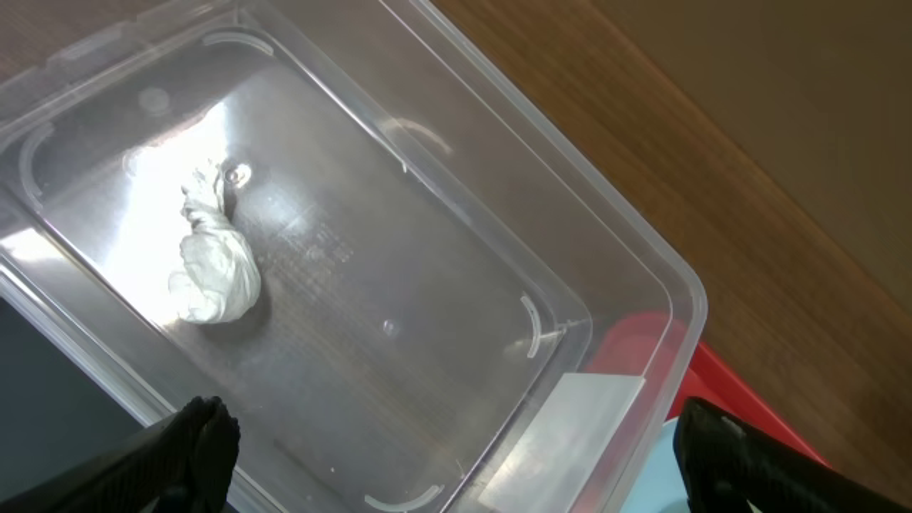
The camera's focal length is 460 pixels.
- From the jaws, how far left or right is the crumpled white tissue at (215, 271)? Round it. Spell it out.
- left by eleven centimetres
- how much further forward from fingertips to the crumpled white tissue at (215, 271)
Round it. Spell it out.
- eleven centimetres
